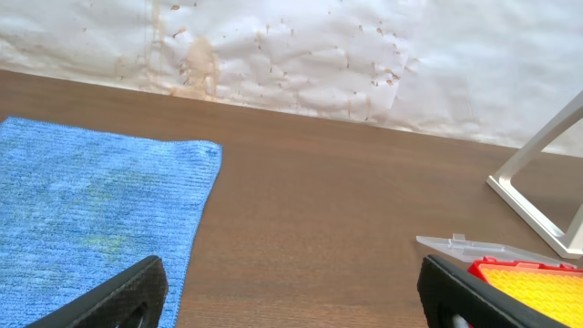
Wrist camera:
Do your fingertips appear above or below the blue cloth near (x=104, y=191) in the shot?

Below

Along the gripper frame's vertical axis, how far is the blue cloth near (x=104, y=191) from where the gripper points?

Down by 9.9 centimeters

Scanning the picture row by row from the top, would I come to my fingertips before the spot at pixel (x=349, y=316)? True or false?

True

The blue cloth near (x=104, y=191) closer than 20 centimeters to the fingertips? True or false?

False

